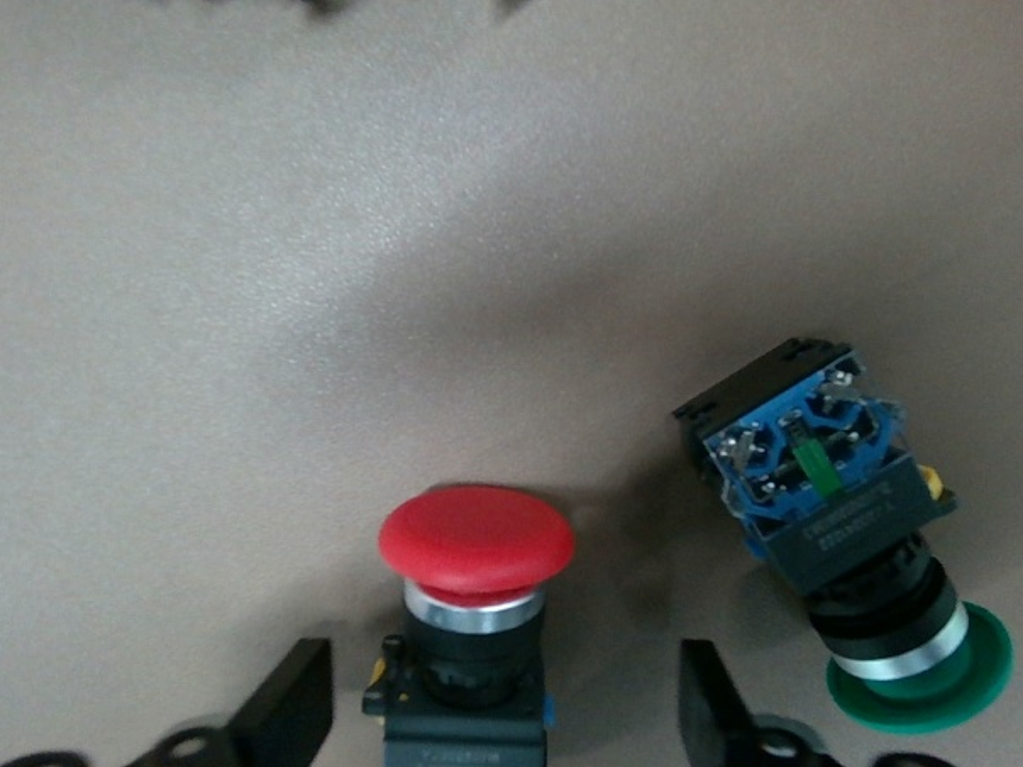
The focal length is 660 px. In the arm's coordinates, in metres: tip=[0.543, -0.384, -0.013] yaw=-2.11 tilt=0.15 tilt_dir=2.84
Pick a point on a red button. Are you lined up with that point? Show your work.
Red button: pixel (475, 583)
Spot straight below the gripper: (506, 660)
Error right in the image ≈ -0.003 m
Error up in the image ≈ 0.039 m
Image right, in the arm's axes = (cos(yaw), sin(yaw)) = (cos(-2.11), sin(-2.11)) = (-0.513, -0.858)
Image up, in the arm's axes = (-sin(yaw), cos(yaw)) = (0.858, -0.513)
Move = error right × image right + error up × image up = -0.003 × (-0.513, -0.858) + 0.039 × (0.858, -0.513) = (0.035, -0.017) m
Goal = tip + move = (0.543, -0.384) + (0.035, -0.017) = (0.578, -0.401) m
Distance to move = √(0.035² + (-0.017)²) = 0.039 m
Lined up (within 0.02 m)? 0.039 ≥ 0.02, so no
